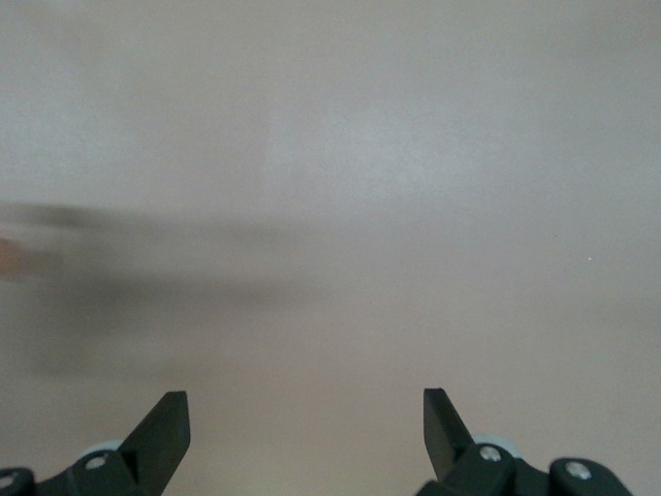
Prompt: What is the Euclidean distance between the spot at pixel (452,23) and the spot at pixel (415,91)? [inches]
Response: 4 inches or so.

Prompt: If I'm looking through this camera, how far away is the spot at pixel (452,23)? [inches]
Response: The camera is 21 inches from the spot at pixel (452,23).

Prompt: How far is the spot at pixel (603,181) away from the spot at pixel (167,176)? [inches]
Response: Estimated: 25 inches.

Prompt: Determine the distance from the spot at pixel (480,323) to the spot at pixel (405,393). [inches]
Response: Approximately 6 inches.

